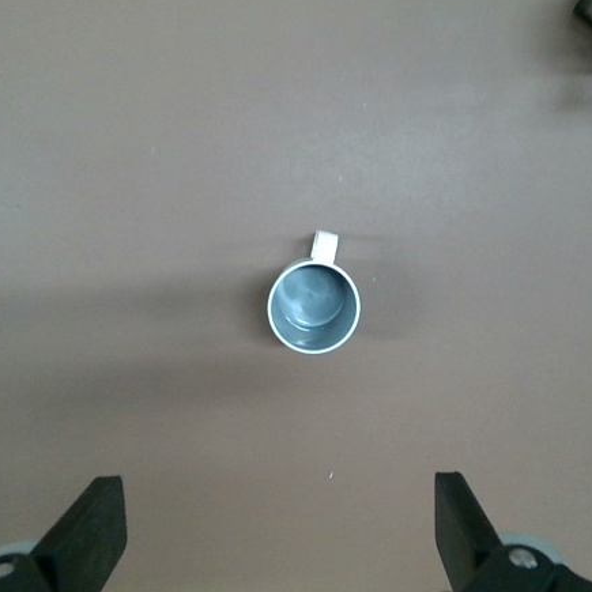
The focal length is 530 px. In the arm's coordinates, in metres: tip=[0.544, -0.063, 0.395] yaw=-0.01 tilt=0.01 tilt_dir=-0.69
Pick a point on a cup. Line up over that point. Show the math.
Cup: pixel (315, 302)
Going straight down, the gripper lands at: (298, 301)
Gap right in the image ≈ 0.017 m
Gap up in the image ≈ -0.001 m
Image right, in the arm's axes = (cos(yaw), sin(yaw)) = (cos(-0.01), sin(-0.01)) = (1.000, -0.010)
Image up, in the arm's axes = (-sin(yaw), cos(yaw)) = (0.010, 1.000)
Move = gap right * image right + gap up * image up = 0.017 * (1.000, -0.010) + (-0.001) * (0.010, 1.000) = (0.017, -0.001) m
New position = tip + move = (0.544, -0.063) + (0.017, -0.001) = (0.561, -0.064) m
Distance to move = sqrt(0.017^2 + (-0.001)^2) = 0.017 m
Already lined up (within 0.02 m)? 0.017 < 0.02, so yes
